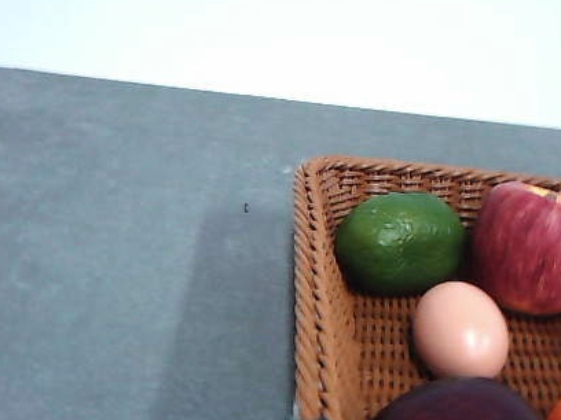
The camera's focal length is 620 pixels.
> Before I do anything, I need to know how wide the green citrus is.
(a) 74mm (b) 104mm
(a) 74mm
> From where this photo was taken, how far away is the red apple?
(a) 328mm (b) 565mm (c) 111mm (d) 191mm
(a) 328mm
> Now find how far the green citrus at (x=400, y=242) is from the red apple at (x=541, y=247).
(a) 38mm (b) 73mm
(b) 73mm
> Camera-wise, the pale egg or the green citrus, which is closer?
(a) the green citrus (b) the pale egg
(b) the pale egg
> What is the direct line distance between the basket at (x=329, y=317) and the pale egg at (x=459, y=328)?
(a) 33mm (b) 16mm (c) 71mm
(c) 71mm
